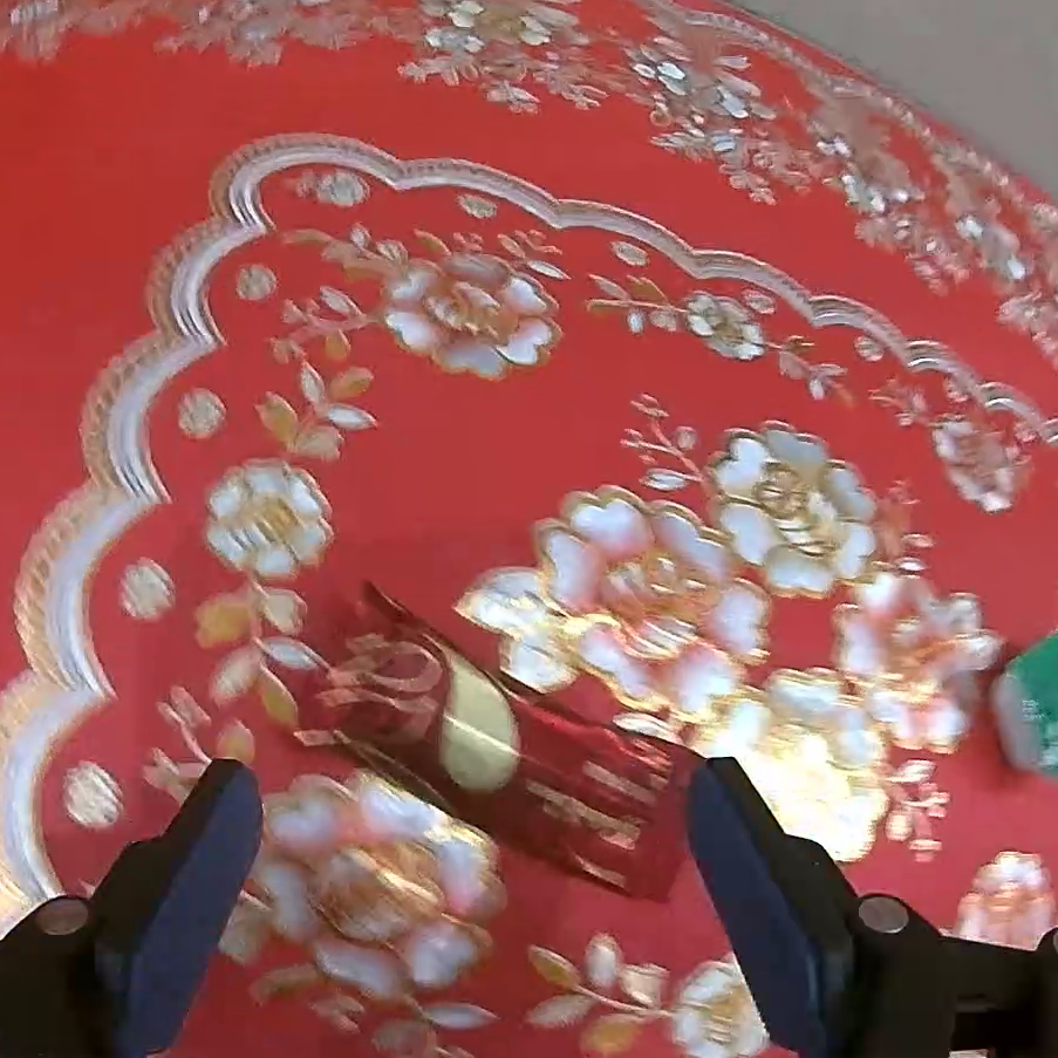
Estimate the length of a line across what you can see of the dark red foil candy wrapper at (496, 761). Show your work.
Actual span ≈ 3.1 cm
Edges: (466, 822), (531, 693)
Span in pixels = sqrt((531 - 466)^2 + (822 - 693)^2) = 144 px
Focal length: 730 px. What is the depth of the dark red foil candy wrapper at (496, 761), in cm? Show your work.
Distance from the camera = focal length * actual span / span in pixels = 730 * 3.1 / 144 = 15.7 cm
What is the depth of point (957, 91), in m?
0.36
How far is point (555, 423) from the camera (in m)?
0.18
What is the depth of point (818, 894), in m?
0.08
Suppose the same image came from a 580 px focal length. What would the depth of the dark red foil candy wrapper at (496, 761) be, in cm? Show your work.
Distance from the camera = focal length * actual span / span in pixels = 580 * 3.1 / 144 = 12.5 cm
